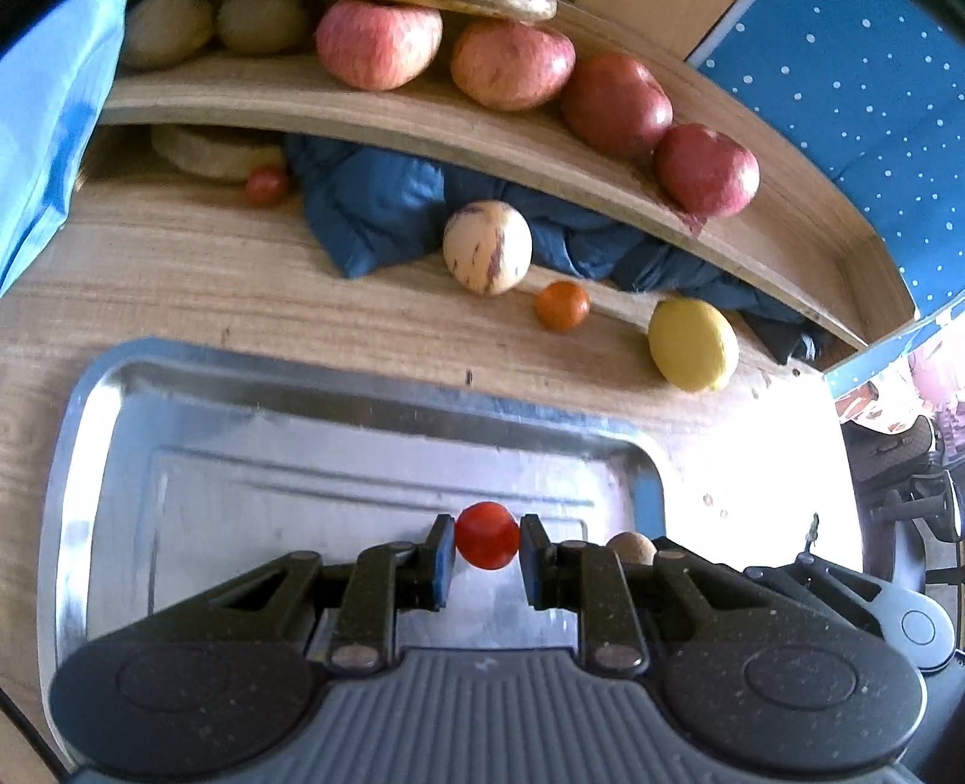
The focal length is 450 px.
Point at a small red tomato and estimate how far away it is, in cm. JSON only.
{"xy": [487, 532], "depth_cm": 15.0}
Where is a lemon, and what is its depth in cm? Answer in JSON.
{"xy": [695, 350], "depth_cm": 24.3}
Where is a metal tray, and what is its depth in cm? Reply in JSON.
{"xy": [199, 464], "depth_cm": 16.2}
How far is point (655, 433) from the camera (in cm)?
26.0
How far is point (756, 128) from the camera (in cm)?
24.2
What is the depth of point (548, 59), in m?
0.17
